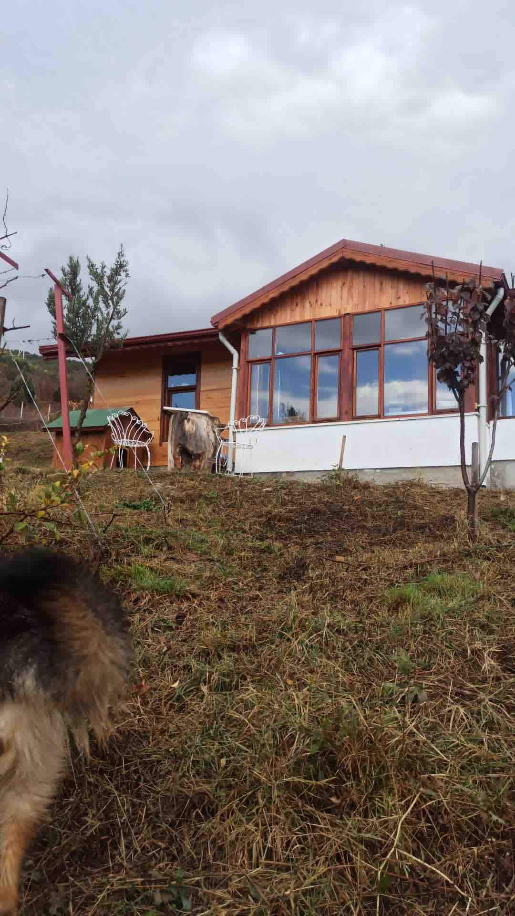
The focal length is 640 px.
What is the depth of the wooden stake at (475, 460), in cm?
569.5
